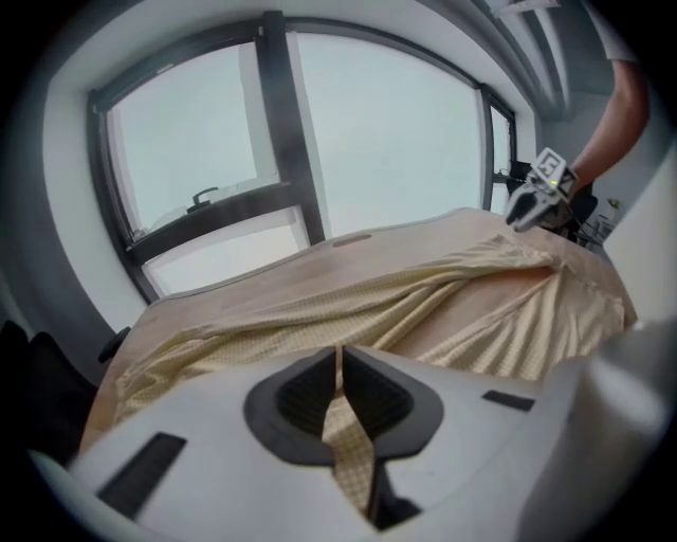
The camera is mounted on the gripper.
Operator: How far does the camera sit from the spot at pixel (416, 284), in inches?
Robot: About 9.6 inches
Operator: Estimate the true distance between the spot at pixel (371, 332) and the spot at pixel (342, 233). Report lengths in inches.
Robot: About 28.1 inches
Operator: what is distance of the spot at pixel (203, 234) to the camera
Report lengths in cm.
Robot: About 55.1 centimeters
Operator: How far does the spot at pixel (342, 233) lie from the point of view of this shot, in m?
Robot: About 0.846 meters
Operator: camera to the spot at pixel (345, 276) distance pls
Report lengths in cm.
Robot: About 30.3 centimeters
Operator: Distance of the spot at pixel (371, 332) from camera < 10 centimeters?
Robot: No
